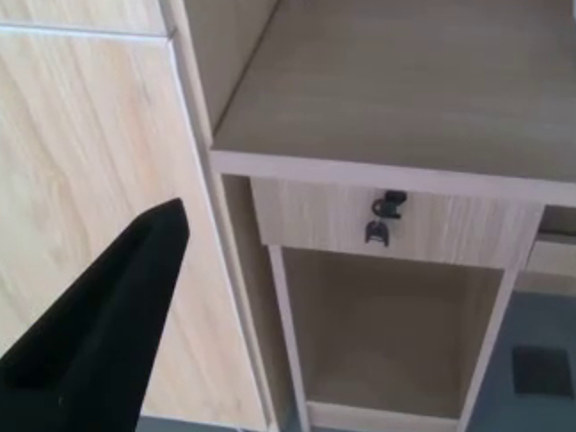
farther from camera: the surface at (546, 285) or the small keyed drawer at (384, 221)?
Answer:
The surface at (546, 285)
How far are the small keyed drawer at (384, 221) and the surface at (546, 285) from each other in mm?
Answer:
Around 730 millimetres
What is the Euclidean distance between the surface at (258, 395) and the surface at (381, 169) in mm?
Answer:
Around 482 millimetres
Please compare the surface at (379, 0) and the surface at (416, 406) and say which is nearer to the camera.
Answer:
The surface at (379, 0)
